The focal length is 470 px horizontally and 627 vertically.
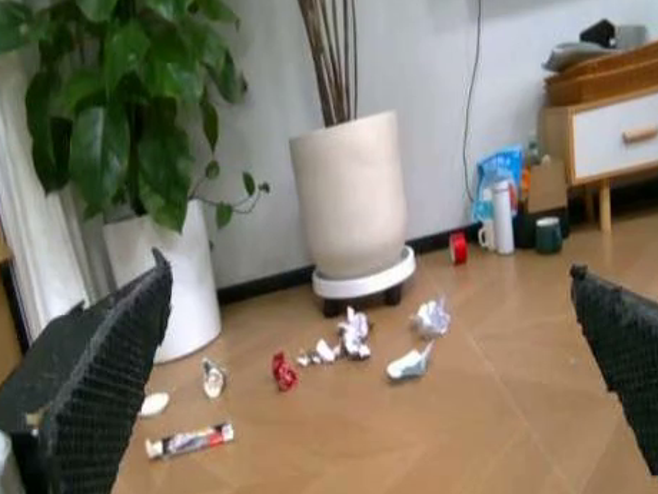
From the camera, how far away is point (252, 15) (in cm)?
197.2

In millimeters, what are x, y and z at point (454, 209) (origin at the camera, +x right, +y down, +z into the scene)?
(559, -124, 2075)

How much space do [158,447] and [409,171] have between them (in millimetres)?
1383

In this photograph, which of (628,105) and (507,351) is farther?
(628,105)

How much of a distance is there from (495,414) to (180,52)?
1.199 m

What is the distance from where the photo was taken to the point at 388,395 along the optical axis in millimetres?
1109

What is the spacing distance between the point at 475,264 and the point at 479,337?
0.577m

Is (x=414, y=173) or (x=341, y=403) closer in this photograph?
(x=341, y=403)

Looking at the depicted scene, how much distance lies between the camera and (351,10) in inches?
72.84

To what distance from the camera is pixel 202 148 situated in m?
2.025

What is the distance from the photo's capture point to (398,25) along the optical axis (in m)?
1.972

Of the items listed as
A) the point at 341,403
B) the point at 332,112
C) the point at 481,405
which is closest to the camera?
the point at 481,405

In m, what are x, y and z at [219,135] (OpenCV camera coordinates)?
(-0.483, -0.369, 2.040)

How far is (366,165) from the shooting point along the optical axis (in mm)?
1533

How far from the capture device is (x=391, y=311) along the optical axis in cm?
159.2

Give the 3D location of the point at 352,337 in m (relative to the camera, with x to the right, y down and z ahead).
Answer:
(0.070, 0.199, 1.359)

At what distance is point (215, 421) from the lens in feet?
3.914

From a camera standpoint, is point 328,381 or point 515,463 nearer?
point 515,463

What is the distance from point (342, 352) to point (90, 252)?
3.588 ft

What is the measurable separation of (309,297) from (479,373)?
93.3cm

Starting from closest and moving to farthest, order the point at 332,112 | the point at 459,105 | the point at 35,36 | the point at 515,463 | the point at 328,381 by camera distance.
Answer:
the point at 515,463 → the point at 328,381 → the point at 35,36 → the point at 332,112 → the point at 459,105

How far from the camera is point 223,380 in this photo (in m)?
1.349

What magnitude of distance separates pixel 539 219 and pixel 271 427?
120.9 centimetres
